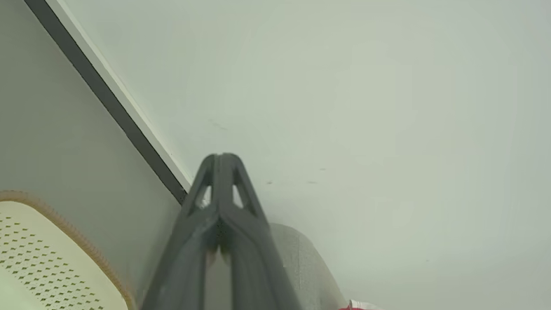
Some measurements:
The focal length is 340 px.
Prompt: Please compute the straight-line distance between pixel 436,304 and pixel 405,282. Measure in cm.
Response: 16.1

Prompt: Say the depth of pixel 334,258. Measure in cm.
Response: 98.8

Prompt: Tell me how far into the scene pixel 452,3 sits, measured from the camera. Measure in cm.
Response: 57.7

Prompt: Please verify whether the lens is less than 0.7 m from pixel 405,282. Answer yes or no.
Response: No.

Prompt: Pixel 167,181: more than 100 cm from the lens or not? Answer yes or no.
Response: No.

